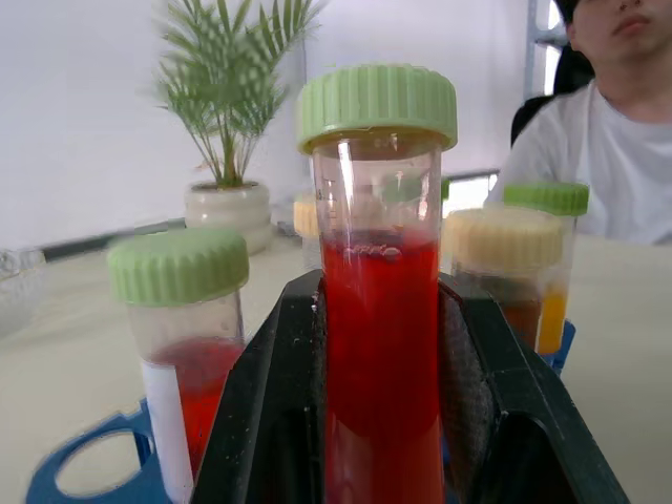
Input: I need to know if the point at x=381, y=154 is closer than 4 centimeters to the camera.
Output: no
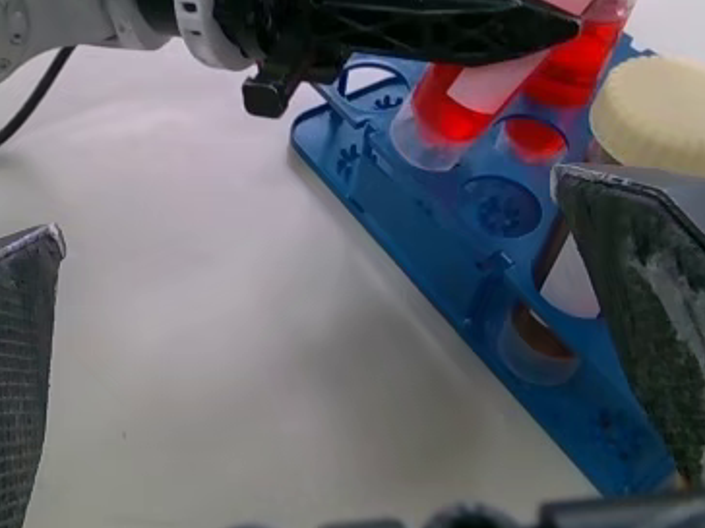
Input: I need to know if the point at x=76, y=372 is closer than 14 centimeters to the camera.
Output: no
